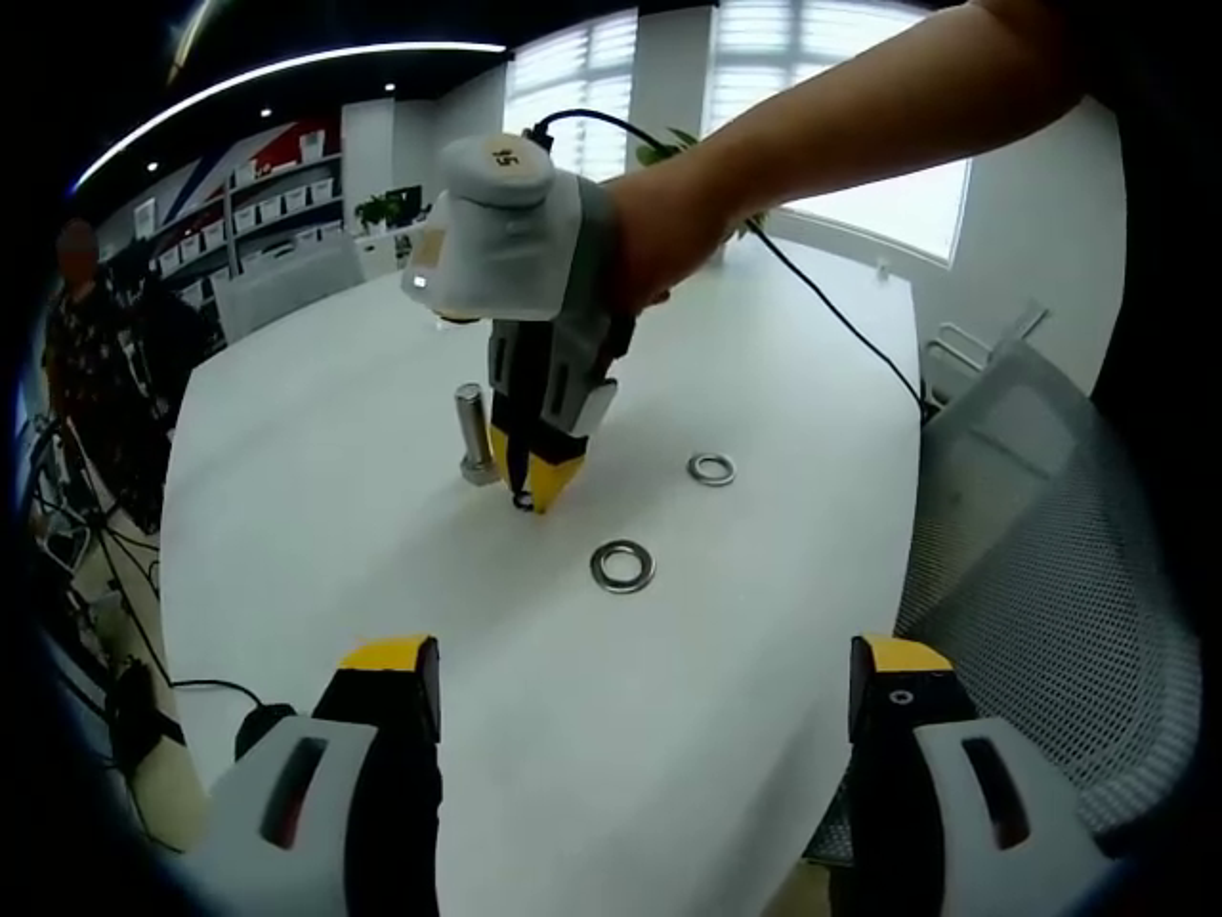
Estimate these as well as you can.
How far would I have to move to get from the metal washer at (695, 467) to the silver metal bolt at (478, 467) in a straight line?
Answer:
The silver metal bolt at (478, 467) lies at a distance from the metal washer at (695, 467) of about 156 millimetres.
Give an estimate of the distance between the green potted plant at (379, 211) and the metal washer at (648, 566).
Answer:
The distance of the green potted plant at (379, 211) from the metal washer at (648, 566) is about 3236 millimetres.
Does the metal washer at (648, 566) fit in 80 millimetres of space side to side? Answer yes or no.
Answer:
Yes.
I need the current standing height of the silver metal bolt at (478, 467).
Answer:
The silver metal bolt at (478, 467) stands 67 millimetres high.
